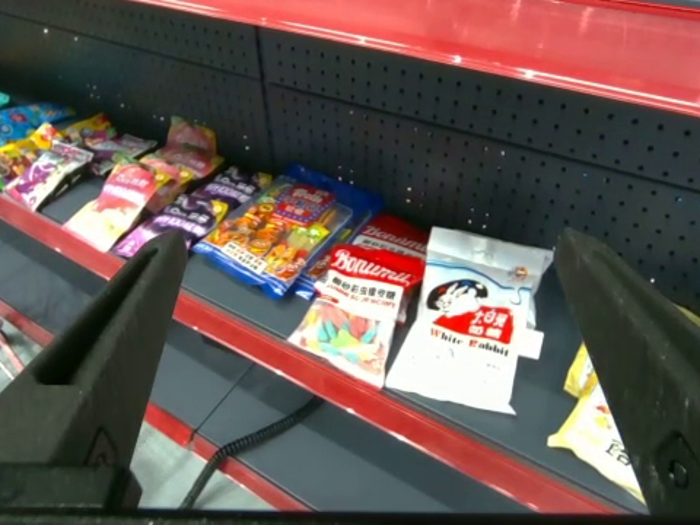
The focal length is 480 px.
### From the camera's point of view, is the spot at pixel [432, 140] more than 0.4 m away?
Yes.

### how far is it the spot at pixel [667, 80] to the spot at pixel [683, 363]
0.187 m.

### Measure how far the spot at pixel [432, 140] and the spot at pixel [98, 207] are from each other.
0.529 m.

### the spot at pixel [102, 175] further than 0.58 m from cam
Yes.

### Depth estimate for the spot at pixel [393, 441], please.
0.917 m.

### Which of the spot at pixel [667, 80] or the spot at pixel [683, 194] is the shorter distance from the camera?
The spot at pixel [667, 80].

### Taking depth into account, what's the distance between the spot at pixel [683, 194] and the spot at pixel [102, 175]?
0.879 m.

